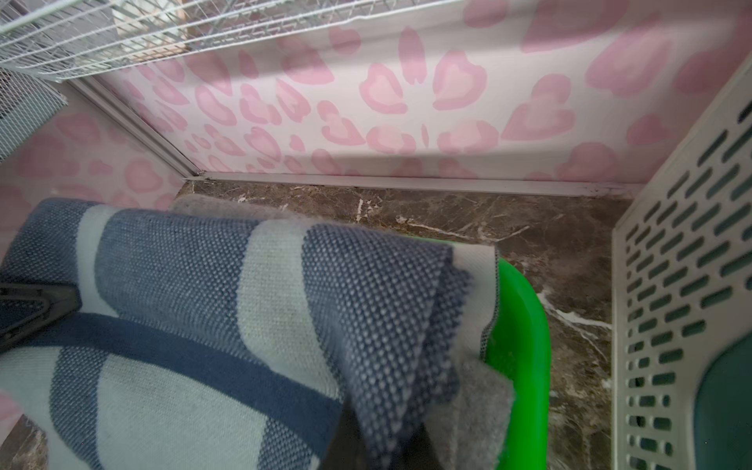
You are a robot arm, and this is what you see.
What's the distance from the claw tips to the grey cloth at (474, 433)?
roughly 87 mm
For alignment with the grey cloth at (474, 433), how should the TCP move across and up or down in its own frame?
right by 54 mm, down by 65 mm
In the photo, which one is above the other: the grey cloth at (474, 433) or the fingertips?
the fingertips
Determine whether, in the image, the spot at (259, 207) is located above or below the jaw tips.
above
